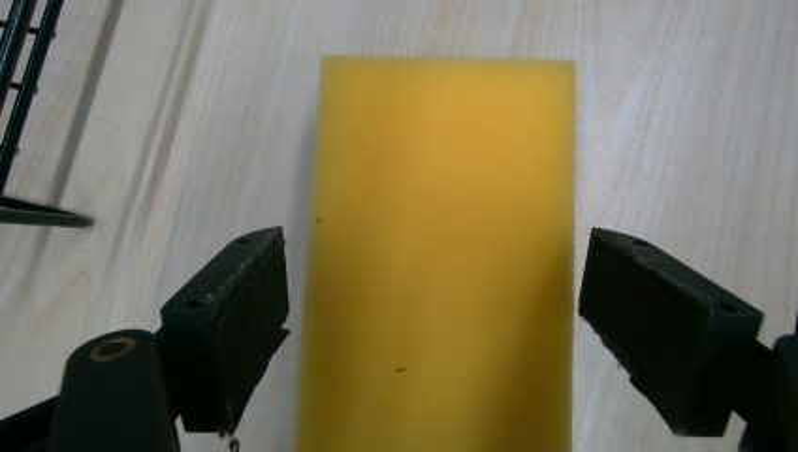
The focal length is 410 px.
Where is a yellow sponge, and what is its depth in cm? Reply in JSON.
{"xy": [435, 371], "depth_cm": 10.2}
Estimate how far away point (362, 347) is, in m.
0.103
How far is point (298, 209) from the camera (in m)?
0.143
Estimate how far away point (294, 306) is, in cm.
14.0
